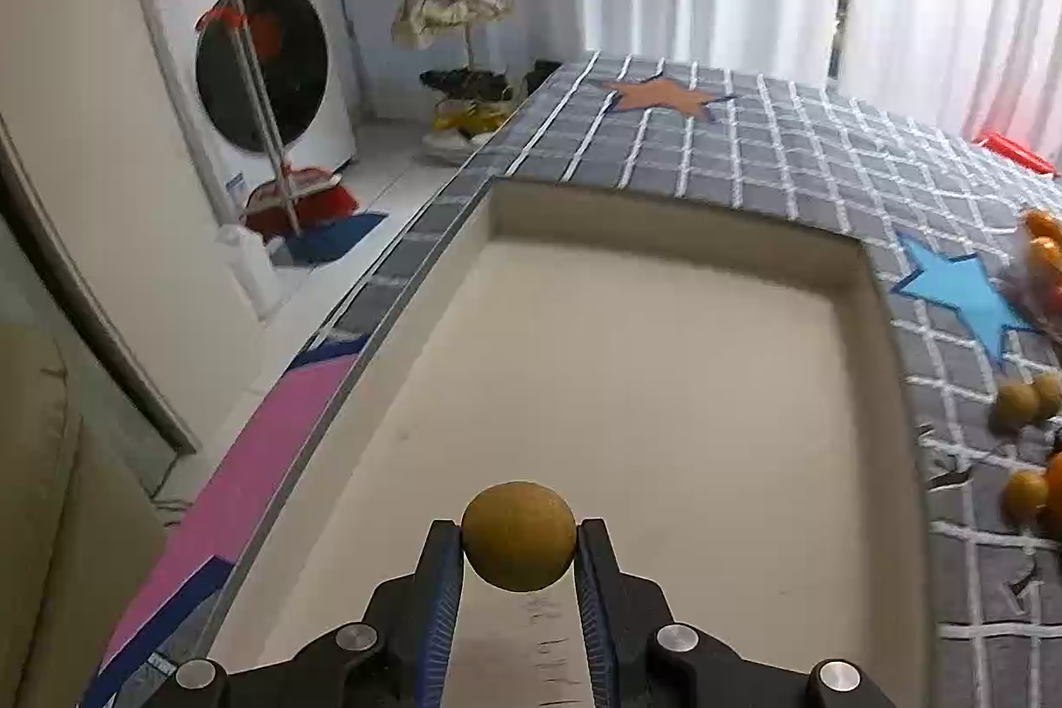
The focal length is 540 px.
Quick one: is the round yellow-brown fruit under 6 cm wide?
1. Yes
2. No
1.
Say which is more distant from the camera: the round yellow-brown fruit or the shallow cream tray.
1. the shallow cream tray
2. the round yellow-brown fruit
1.
